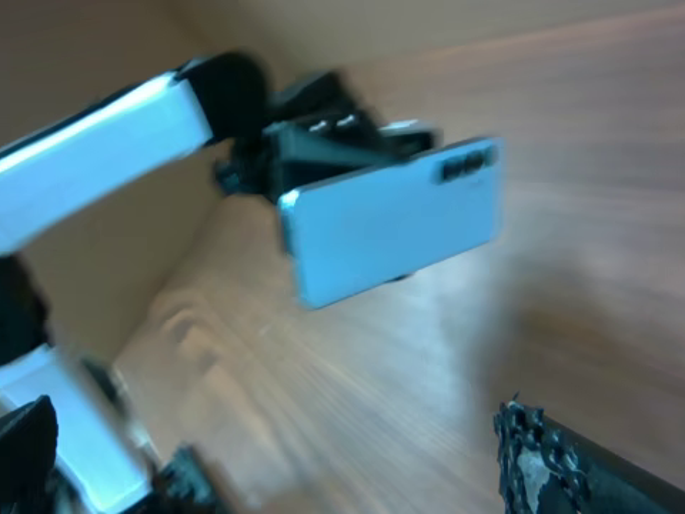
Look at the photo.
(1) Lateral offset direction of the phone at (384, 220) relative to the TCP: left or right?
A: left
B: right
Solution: B
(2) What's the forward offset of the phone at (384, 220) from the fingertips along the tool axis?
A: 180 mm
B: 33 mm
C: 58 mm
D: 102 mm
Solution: A
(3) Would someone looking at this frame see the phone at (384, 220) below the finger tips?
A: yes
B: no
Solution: B
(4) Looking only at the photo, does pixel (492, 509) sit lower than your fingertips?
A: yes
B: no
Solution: A
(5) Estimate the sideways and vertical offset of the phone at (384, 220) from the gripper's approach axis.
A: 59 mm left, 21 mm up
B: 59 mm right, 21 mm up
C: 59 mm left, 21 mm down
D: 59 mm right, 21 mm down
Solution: D
